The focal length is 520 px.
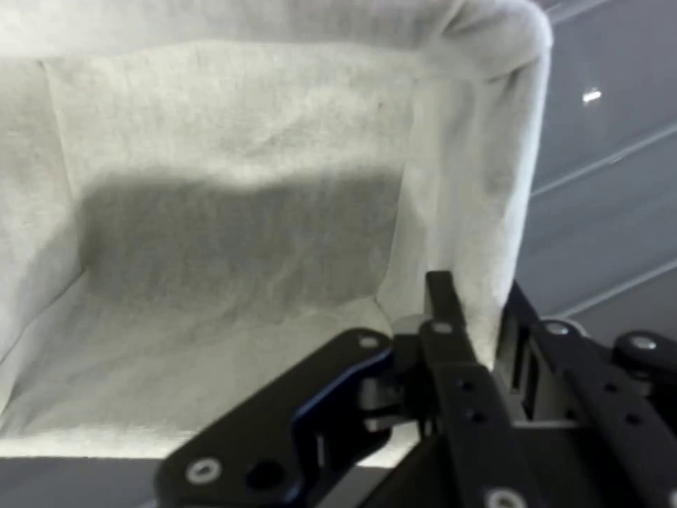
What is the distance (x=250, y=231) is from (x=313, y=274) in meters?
0.032

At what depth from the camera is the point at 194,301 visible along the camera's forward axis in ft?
0.717

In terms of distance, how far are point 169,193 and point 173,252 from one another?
0.025 metres

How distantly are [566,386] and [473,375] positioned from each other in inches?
0.73

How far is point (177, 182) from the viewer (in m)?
0.210

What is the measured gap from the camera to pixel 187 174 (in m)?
0.208

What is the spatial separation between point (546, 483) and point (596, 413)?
0.016m

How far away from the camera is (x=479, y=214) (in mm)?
132

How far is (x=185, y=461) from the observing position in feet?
0.283

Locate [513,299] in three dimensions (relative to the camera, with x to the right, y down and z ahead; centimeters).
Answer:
(4.9, 1.3, 14.2)

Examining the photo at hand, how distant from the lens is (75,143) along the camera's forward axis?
7.87 inches

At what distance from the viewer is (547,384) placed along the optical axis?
11.0cm

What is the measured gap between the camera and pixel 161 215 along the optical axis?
0.702 feet

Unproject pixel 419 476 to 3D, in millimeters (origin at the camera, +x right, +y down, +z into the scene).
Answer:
(13, 36, 82)

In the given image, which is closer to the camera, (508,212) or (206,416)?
(508,212)

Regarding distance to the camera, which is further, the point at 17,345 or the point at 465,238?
the point at 17,345

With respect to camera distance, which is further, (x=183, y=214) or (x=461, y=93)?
(x=183, y=214)
